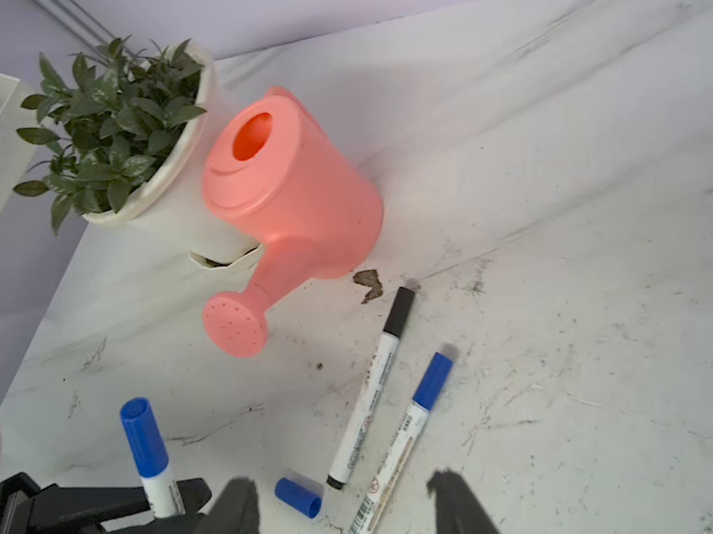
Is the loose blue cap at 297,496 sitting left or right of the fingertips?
Left, judging by the image.
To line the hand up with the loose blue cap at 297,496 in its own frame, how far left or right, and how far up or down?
You'd move 0.027m left and 0.213m down.
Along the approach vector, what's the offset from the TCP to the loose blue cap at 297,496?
0.151m.
